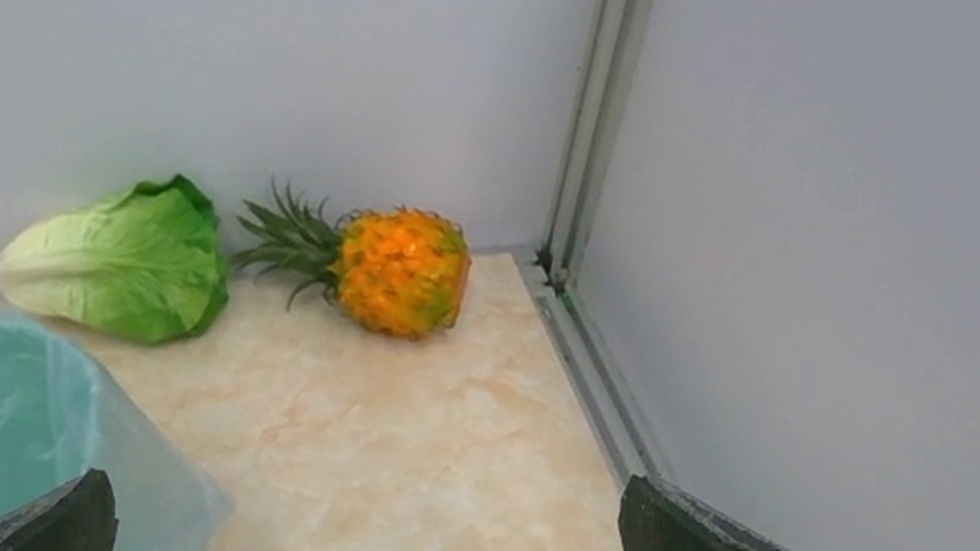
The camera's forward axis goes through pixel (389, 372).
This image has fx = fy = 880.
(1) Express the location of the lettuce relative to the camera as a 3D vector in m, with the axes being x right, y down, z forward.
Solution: (-0.207, -0.081, 0.671)
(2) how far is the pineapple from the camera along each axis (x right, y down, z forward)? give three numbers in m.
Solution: (-0.003, -0.085, 0.667)
